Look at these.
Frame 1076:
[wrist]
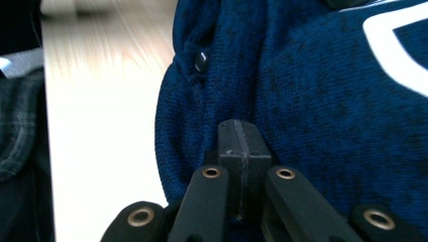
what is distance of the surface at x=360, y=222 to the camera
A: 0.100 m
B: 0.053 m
B
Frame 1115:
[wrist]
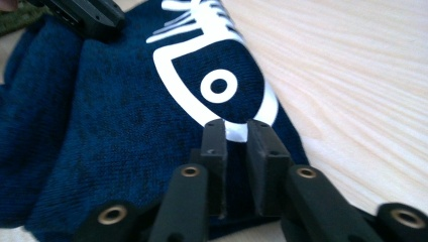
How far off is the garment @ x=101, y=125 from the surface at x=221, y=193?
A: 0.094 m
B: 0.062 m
A
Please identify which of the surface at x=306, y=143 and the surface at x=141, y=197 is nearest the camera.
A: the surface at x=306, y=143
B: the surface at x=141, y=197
B
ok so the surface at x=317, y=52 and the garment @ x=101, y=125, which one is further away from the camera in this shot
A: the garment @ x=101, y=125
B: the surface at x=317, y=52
B
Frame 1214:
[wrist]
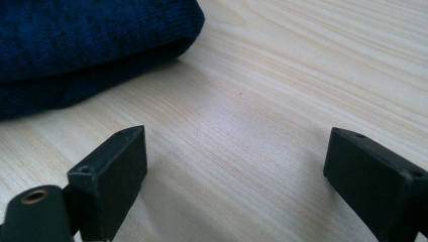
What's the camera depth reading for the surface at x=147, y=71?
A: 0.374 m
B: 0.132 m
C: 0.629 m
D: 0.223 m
B
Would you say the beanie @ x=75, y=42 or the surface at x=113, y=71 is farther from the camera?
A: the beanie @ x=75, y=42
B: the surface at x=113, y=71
B
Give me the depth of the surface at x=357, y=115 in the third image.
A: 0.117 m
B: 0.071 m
A
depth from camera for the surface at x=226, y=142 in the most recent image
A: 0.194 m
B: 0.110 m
B
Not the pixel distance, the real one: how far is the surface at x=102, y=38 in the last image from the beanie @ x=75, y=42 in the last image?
0.012 m
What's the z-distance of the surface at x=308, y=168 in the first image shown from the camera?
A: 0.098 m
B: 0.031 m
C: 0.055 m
A
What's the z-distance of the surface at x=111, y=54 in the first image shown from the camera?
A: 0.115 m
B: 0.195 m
B
